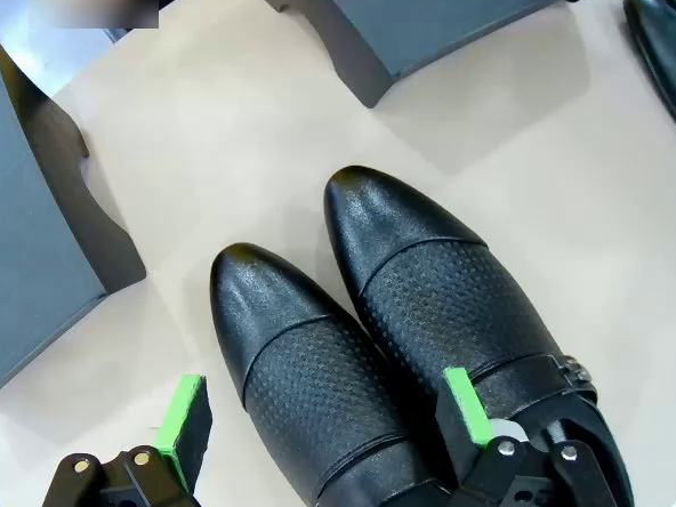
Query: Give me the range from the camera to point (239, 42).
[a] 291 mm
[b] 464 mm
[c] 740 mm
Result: [a]
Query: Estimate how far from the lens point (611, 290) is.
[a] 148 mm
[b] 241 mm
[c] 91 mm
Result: [b]
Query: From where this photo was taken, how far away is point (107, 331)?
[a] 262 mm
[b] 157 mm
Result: [a]
